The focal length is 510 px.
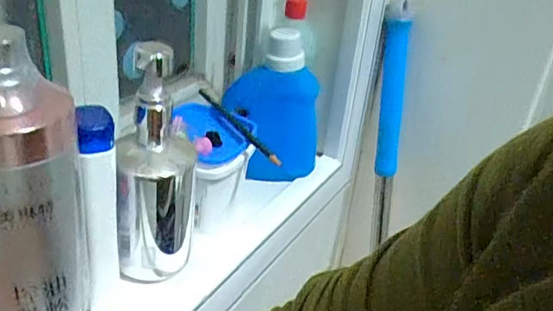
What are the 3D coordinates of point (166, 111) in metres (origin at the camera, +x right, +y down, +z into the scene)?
(-0.086, -0.034, 0.399)

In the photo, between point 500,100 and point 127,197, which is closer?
point 127,197

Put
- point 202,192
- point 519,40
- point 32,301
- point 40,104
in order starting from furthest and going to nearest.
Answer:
1. point 519,40
2. point 202,192
3. point 32,301
4. point 40,104

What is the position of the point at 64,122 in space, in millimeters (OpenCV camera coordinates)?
(-127, -20, 306)

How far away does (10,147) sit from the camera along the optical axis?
0.918 ft

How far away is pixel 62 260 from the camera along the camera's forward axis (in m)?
0.333

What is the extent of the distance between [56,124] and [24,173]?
3.3cm

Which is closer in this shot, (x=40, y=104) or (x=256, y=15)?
(x=40, y=104)

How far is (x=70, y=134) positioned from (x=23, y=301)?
0.376 ft

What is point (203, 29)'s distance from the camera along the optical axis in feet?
1.994

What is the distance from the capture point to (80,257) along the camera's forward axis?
0.358m

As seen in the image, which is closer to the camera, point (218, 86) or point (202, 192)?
point (202, 192)

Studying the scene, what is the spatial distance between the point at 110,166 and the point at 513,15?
26.27 inches

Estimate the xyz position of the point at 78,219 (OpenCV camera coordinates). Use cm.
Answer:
(-13.4, 4.3, 34.6)

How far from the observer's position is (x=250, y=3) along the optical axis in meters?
0.569

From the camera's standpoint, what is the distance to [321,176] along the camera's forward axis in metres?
0.662

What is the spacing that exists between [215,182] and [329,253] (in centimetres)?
40.5

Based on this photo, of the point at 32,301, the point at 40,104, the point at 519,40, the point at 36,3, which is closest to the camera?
the point at 40,104

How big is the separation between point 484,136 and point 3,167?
2.744 ft

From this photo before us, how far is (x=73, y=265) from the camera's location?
34.8 cm

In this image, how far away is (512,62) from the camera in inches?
33.02

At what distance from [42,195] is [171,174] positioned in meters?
0.126

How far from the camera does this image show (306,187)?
639 millimetres
